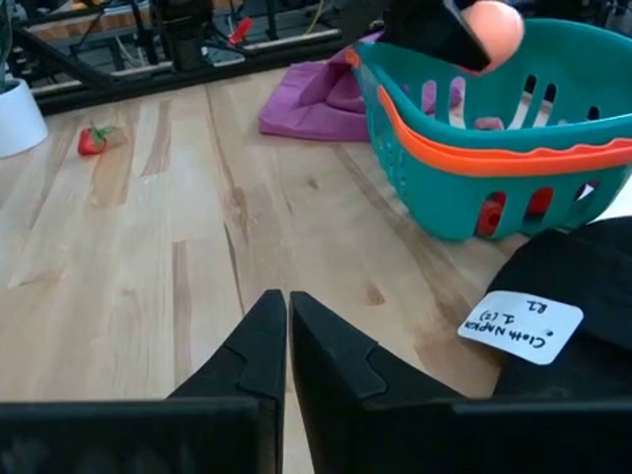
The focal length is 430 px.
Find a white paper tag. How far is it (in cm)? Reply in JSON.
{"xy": [523, 323], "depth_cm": 21.0}
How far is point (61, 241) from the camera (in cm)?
37.0
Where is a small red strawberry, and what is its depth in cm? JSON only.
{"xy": [92, 136], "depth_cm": 51.6}
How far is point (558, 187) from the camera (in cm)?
24.8
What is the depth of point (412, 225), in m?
0.320
